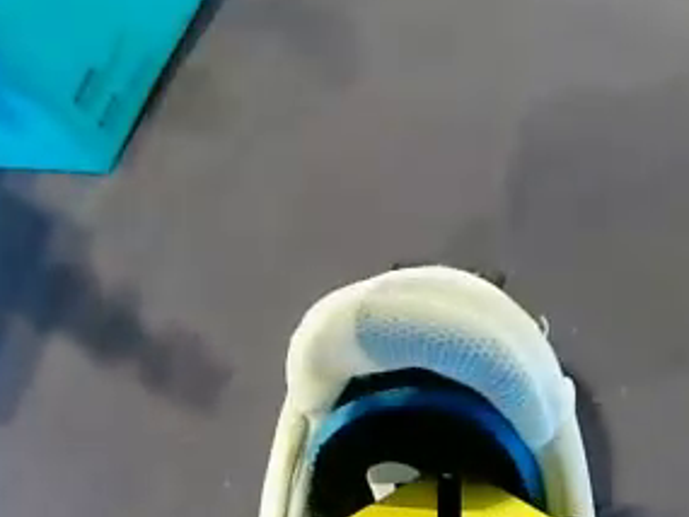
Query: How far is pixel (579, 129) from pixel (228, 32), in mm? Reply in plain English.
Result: The actual distance between pixel (579, 129) and pixel (228, 32) is close to 197 mm.
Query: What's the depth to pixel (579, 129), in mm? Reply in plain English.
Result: The depth of pixel (579, 129) is 203 mm.
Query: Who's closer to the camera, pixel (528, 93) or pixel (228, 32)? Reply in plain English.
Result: Comparing how far pixel (528, 93) and pixel (228, 32) are from the camera, the nearer is pixel (528, 93).
